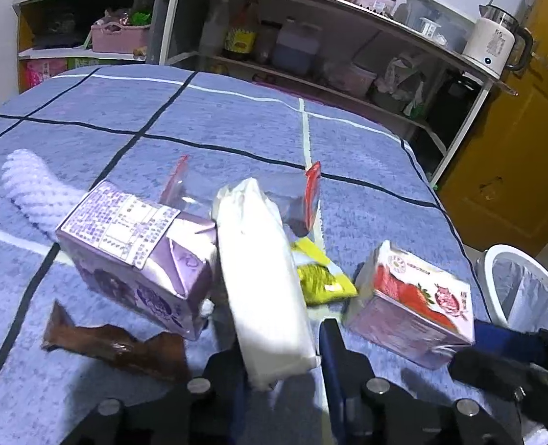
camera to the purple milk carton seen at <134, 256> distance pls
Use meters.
0.104 meters
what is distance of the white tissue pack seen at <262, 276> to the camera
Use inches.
3.9 inches
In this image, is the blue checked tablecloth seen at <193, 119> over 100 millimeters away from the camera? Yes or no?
Yes
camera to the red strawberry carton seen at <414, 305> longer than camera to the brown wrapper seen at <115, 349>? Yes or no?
Yes
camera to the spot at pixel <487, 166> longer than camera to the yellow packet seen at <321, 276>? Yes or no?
Yes
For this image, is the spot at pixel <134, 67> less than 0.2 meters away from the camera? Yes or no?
No
